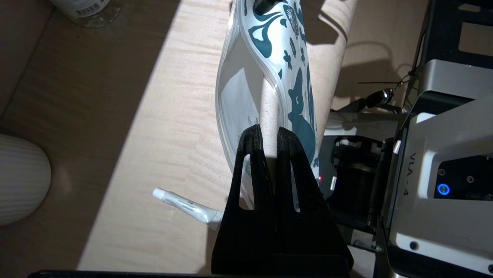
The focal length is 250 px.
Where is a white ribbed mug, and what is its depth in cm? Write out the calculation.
Pixel: (24, 163)
Endpoints: (25, 140), (25, 216)
Apparent size = 216 - 140 = 76 px
Physical size ≈ 7.7 cm
Depth = focal length × physical size / apparent size = 250 × 7.7 / 76 = 25.3 cm
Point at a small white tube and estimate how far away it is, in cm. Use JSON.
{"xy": [208, 215], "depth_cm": 25.6}
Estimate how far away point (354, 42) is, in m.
1.081
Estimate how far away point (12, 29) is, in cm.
27.5
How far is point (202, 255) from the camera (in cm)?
25.0
